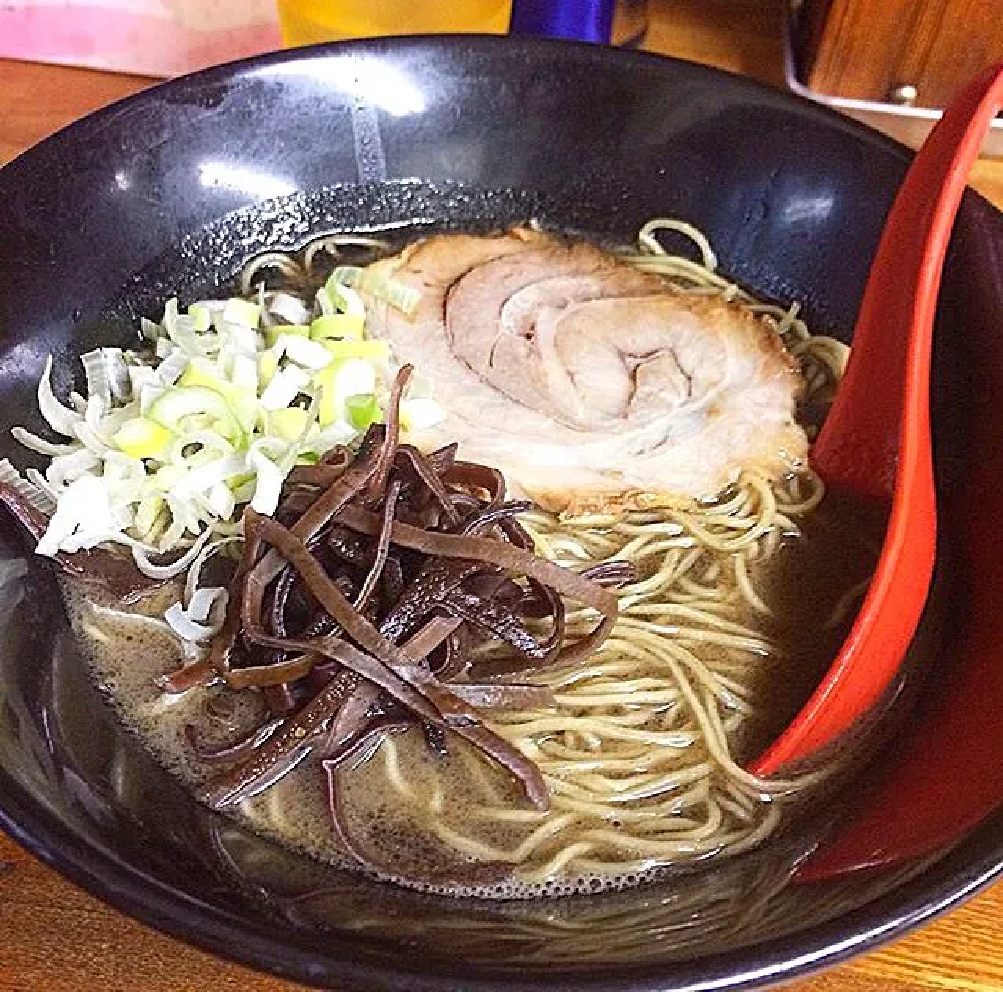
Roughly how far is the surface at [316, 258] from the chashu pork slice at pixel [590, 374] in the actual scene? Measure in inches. 2.5 in
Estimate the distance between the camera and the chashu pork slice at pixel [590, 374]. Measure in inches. 13.9 in
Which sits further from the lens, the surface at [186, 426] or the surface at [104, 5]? the surface at [104, 5]
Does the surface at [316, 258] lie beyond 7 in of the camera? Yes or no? yes
